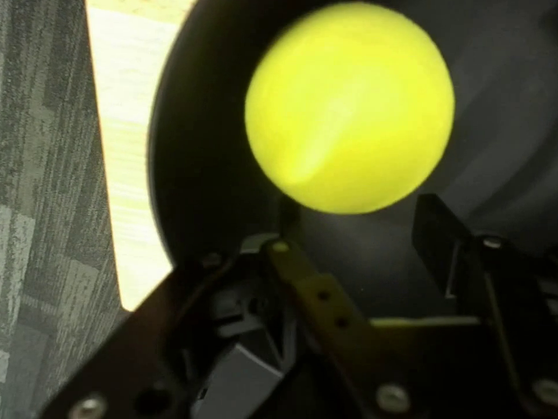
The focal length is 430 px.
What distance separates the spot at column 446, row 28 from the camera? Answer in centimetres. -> 13.4 centimetres.
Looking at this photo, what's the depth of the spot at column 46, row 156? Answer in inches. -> 50.3 inches.
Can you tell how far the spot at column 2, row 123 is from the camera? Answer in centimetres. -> 125.0 centimetres.
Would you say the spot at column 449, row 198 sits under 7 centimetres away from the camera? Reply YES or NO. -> NO.
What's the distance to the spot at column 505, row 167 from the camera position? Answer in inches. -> 6.1 inches.
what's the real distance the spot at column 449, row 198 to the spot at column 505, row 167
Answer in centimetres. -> 2.3 centimetres.
